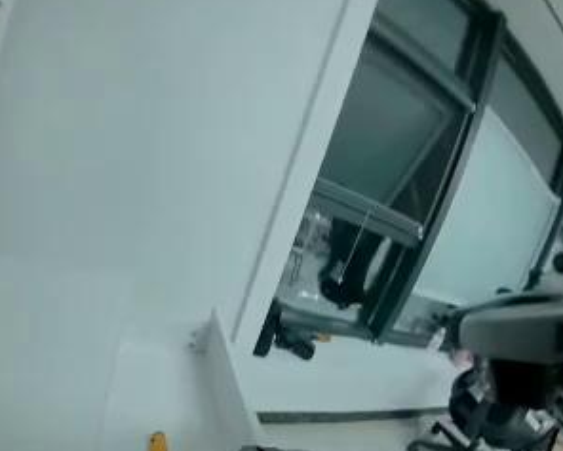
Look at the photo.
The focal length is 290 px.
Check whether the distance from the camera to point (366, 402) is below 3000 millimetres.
Yes.
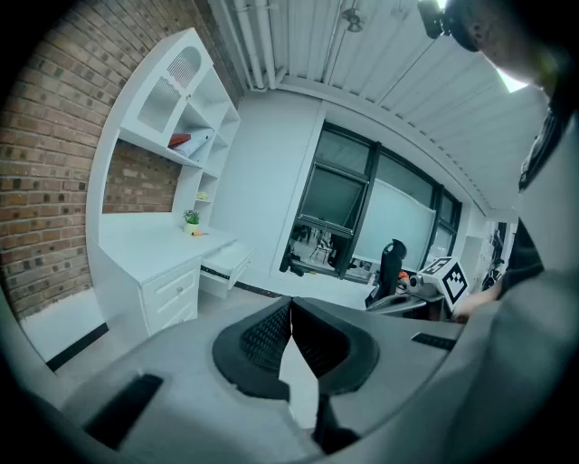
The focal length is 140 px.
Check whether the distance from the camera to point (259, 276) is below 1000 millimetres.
No.
